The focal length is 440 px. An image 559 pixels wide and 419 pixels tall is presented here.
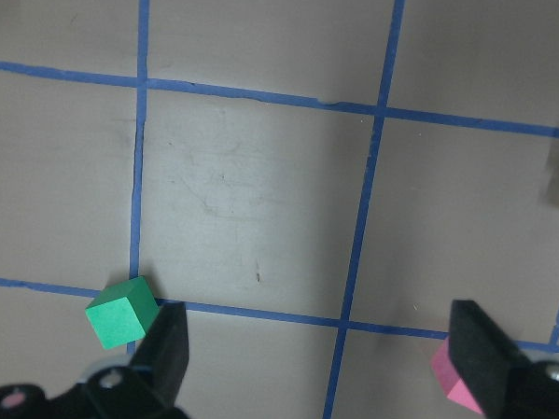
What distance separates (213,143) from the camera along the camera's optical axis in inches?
17.64

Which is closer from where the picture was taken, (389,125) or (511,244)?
(389,125)

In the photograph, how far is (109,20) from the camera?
0.42 m

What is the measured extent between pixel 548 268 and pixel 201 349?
399 mm

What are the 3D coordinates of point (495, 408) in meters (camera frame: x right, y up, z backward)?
(0.053, -0.049, -0.107)

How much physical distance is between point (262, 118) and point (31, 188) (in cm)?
25.9

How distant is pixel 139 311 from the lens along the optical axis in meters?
0.46

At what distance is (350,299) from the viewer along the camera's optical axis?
0.49 m

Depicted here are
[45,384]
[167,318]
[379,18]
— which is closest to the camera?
[167,318]

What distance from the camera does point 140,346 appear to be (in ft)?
0.38

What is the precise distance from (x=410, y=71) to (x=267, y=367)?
1.190 ft

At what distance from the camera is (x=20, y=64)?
1.426 ft

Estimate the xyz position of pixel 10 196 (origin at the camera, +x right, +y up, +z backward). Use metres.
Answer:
(-0.288, 0.014, -0.472)

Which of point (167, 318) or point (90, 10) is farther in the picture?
point (90, 10)

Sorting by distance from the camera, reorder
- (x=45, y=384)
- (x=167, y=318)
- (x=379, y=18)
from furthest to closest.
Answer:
1. (x=45, y=384)
2. (x=379, y=18)
3. (x=167, y=318)

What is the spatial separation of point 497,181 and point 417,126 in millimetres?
103

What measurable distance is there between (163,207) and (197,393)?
0.23 m

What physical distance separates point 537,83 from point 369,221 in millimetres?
212

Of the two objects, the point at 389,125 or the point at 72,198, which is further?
the point at 72,198

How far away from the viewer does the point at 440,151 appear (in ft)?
1.45

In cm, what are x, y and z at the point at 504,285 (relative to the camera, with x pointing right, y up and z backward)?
(24.8, -8.3, -47.8)

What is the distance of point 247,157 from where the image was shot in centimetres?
45.1

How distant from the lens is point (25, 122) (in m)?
0.45
